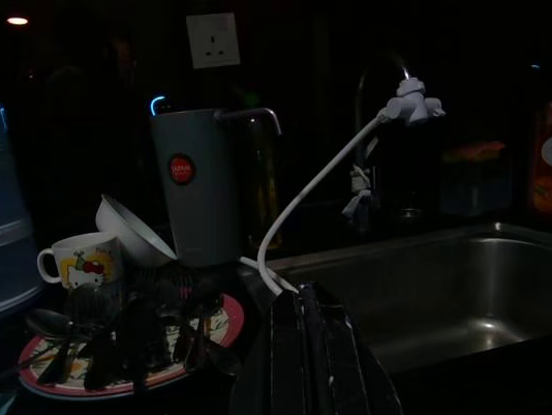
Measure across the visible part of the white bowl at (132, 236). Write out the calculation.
Real size ≈ 12.3 cm
Edge pixels: (100, 205), (161, 264)
Apparent size = √((161 - 100)² + (264 - 205)²) = 85 px
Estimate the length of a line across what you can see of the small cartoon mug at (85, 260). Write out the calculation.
Real size ≈ 11.3 cm
Edge pixels: (37, 268), (120, 255)
Apparent size = √((120 - 37)² + (268 - 255)²) = 84 px
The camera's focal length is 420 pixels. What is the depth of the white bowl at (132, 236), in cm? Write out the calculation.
Distance from the camera = focal length × real size / apparent size = 420 × 12.3 / 85 = 60.8 cm
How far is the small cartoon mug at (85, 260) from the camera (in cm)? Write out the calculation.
Distance from the camera = focal length × real size / apparent size = 420 × 11.3 / 84 = 56.5 cm
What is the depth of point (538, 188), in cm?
74.8
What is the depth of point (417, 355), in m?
0.724
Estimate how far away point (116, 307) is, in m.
0.456
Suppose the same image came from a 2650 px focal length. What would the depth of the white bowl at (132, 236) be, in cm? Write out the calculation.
Distance from the camera = focal length × real size / apparent size = 2650 × 12.3 / 85 = 383.5 cm
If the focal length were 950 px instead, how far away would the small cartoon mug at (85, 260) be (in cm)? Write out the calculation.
Distance from the camera = focal length × real size / apparent size = 950 × 11.3 / 84 = 127.8 cm
